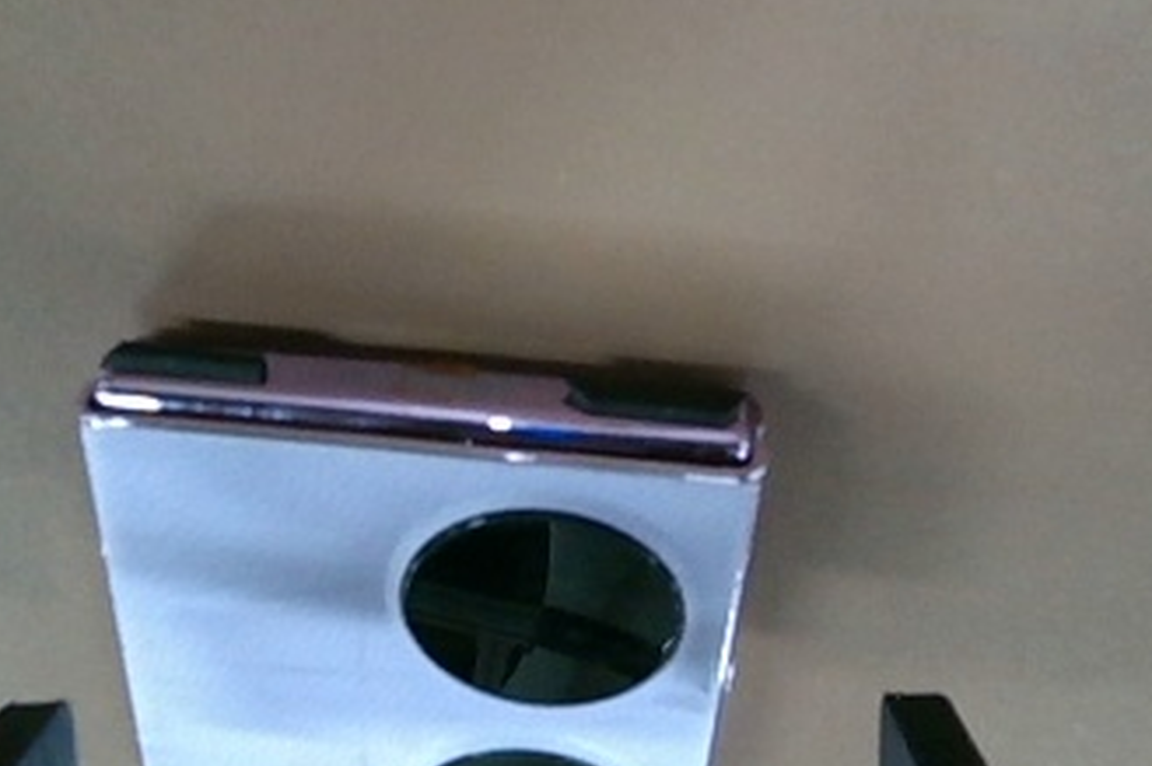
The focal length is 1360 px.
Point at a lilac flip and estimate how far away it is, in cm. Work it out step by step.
Pixel: (418, 631)
Edges: (115, 590), (731, 652)
Span in pixels = √((731 − 115)² + (652 − 590)²) = 619 px
True span ≈ 7.2 cm
Distance from the camera = focal length × true span ÷ span in pixels = 1360 × 7.2 ÷ 619 = 15.8 cm
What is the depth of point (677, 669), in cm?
15.8
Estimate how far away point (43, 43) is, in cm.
13.5
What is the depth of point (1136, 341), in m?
0.146
